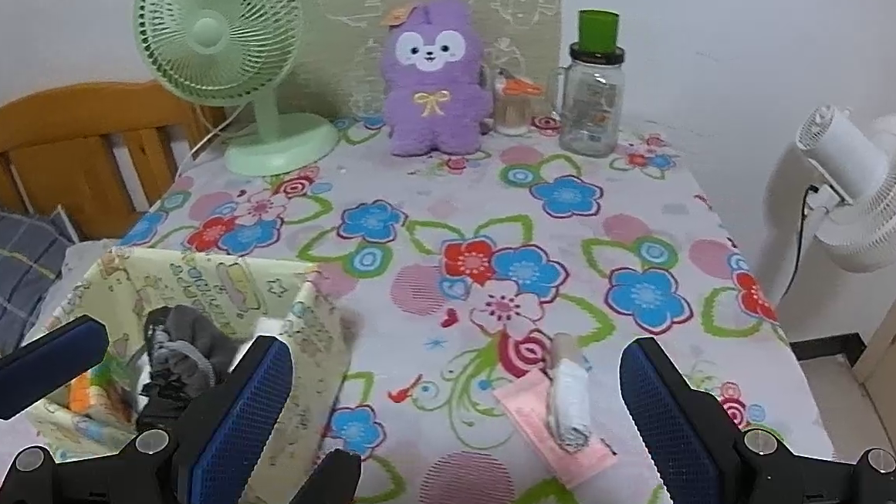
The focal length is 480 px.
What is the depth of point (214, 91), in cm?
50.7
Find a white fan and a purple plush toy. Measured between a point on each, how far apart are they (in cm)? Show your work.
White fan: at (860, 181), depth ~ 54.4 cm
Purple plush toy: at (434, 89), depth ~ 59.4 cm
Offset in the image plane ~ 67.5 cm
Depth offset = 59.4 - 54.4 = 5.0 cm
Straight-line distance = sqrt(offset in the image plane**2 + depth offset**2) = sqrt(67.5**2 + 5.0**2) = 67.7 cm
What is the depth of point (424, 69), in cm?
59.4
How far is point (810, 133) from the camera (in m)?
0.588
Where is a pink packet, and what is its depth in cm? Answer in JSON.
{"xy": [531, 410], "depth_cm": 30.6}
